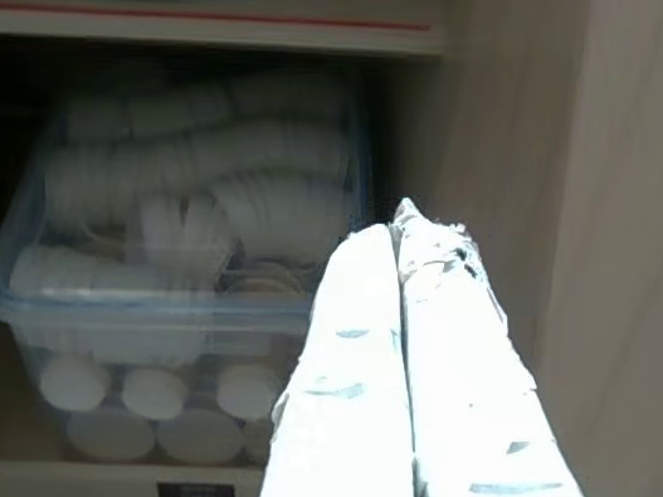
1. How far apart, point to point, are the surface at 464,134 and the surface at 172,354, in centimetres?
31.5 cm
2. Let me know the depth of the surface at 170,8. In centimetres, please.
53.1 cm
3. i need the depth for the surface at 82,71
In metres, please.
0.847 m
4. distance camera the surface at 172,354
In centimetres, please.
63.4 cm
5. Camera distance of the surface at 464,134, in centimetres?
43.4 cm
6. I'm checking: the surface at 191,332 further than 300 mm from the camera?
yes
